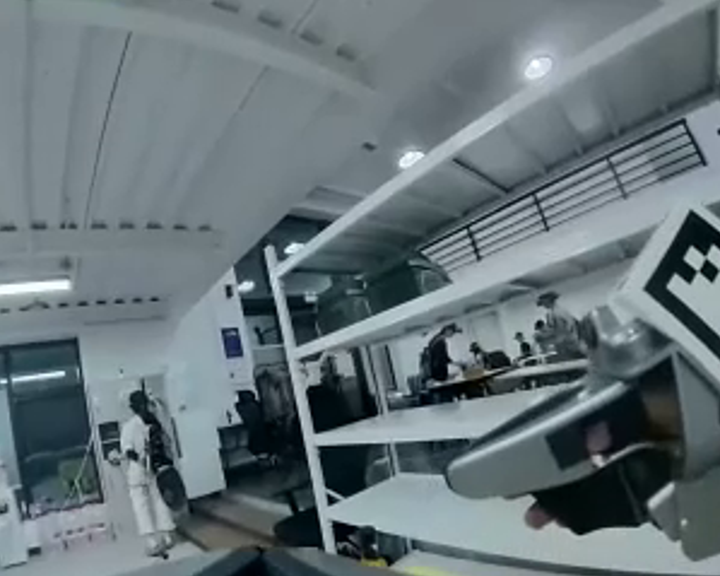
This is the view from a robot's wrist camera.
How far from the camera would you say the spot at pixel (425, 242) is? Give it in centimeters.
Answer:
201.5
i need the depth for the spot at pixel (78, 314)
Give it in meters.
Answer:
3.609
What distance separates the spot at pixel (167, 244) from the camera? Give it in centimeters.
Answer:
287.9
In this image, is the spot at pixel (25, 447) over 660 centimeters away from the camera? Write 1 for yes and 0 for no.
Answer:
0
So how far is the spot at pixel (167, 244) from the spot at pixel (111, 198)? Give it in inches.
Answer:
27.0
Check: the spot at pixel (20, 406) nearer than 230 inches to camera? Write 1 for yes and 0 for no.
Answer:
1
